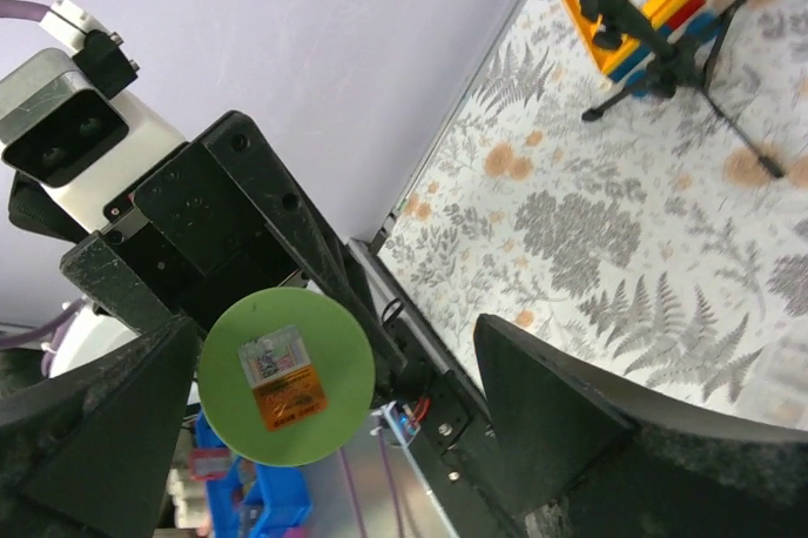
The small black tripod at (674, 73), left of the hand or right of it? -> Right.
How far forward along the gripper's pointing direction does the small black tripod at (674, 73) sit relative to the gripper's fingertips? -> About 0.318 metres.
